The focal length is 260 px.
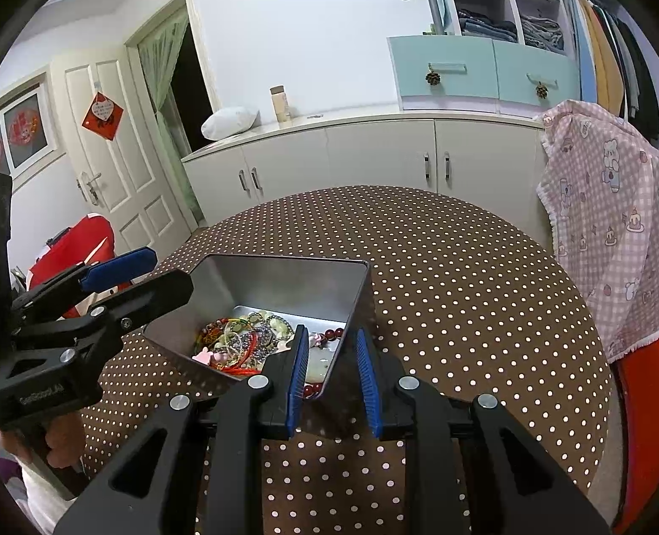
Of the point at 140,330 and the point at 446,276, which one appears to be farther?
the point at 140,330

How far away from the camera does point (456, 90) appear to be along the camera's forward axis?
0.668 m

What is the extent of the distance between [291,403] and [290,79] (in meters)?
1.495

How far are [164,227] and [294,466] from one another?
223.1 cm

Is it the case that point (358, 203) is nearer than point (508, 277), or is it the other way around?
point (508, 277)

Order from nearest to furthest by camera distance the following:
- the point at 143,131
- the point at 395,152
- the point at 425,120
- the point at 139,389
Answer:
1. the point at 139,389
2. the point at 425,120
3. the point at 395,152
4. the point at 143,131

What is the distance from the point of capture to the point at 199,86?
5.205ft

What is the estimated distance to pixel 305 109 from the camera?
1222mm

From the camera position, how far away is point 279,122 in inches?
46.00

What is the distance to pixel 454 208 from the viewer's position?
316 mm

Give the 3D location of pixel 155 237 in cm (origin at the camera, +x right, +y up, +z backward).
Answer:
(-139.1, 24.0, -174.0)

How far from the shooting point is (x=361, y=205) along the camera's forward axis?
36.9 centimetres

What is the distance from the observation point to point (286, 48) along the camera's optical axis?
39.29 inches

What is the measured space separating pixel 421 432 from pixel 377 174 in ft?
3.023

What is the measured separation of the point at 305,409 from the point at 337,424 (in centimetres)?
3.3

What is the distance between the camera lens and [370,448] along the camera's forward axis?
0.419ft

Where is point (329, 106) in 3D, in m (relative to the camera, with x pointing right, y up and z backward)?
(0.001, 0.842, -1.177)

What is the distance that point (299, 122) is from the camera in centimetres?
94.6

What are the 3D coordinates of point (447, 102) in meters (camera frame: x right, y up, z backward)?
(0.412, 0.580, -0.714)

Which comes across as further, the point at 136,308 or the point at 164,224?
the point at 164,224

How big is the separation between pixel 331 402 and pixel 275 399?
4.7cm

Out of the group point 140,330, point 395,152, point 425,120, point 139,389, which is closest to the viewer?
point 139,389

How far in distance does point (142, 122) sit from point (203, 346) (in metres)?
2.271
